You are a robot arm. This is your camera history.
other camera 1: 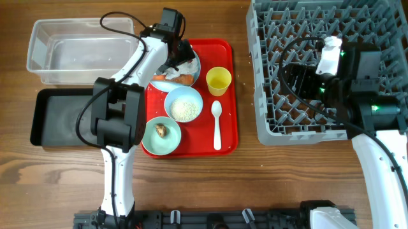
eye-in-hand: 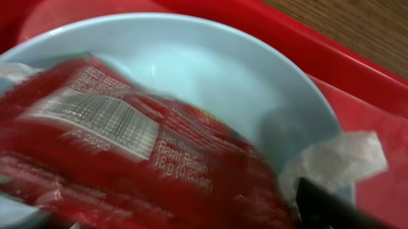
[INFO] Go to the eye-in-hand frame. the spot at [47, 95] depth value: 68 mm.
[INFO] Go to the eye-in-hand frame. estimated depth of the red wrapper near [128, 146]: 69 mm.
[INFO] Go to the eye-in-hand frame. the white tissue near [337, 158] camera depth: 86 mm.
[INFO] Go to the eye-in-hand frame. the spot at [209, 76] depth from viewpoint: 98 mm.
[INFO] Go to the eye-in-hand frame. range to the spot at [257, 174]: 94 mm.
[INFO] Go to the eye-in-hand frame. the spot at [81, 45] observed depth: 77 mm.
